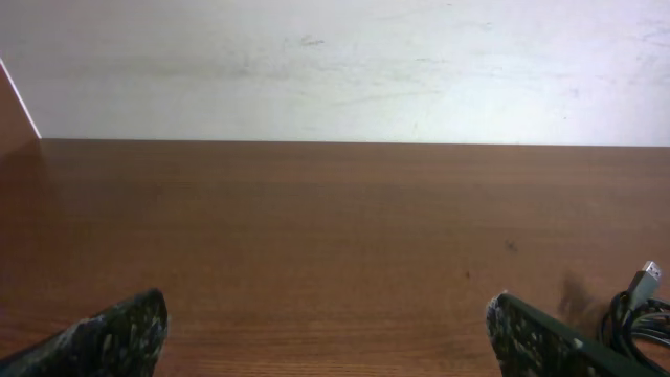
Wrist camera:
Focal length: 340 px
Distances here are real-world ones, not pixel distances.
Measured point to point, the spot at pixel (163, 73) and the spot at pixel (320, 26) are 0.279 m apart.
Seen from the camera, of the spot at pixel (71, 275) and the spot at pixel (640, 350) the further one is the spot at pixel (71, 275).
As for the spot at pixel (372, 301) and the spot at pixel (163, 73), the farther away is the spot at pixel (163, 73).
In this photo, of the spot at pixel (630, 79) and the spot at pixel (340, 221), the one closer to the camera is the spot at pixel (340, 221).
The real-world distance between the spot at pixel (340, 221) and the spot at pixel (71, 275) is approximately 0.284 m.
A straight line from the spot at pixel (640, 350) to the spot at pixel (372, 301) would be 0.219 m long.
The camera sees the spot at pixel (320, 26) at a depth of 0.534 m.
